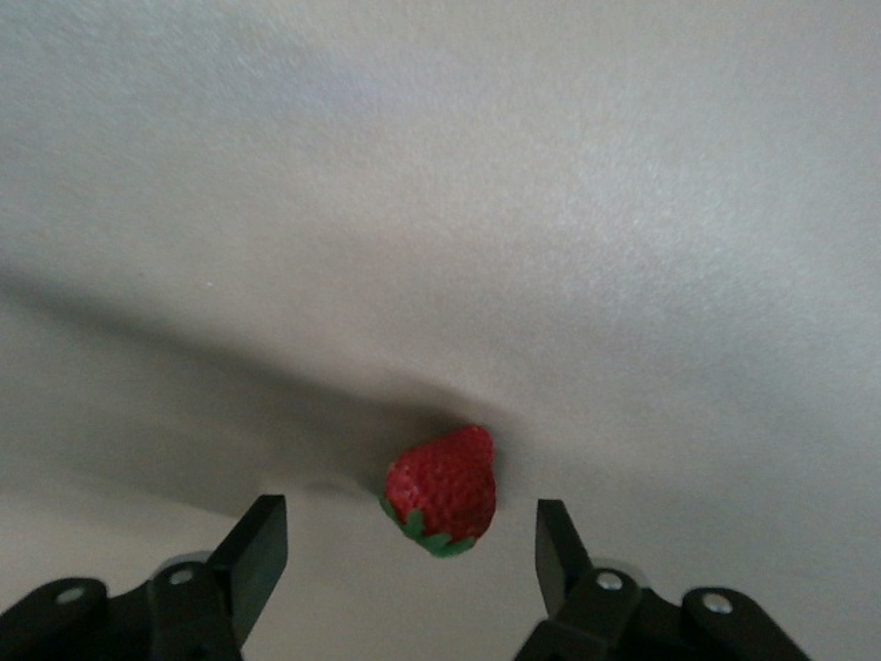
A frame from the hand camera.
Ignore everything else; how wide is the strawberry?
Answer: approximately 3 centimeters
